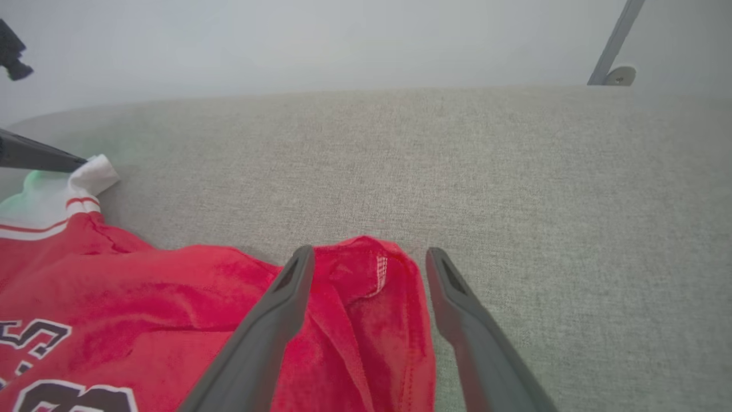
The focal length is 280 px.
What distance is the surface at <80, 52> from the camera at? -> ~17.3in
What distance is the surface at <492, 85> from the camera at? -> ~16.7in
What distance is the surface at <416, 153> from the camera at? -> ~8.8in
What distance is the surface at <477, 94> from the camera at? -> ~10.4in
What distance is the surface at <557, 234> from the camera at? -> ~6.7in
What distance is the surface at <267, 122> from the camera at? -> ~11.0in
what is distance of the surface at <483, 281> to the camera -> ~6.3in
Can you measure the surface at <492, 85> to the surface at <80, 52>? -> ~26.3in
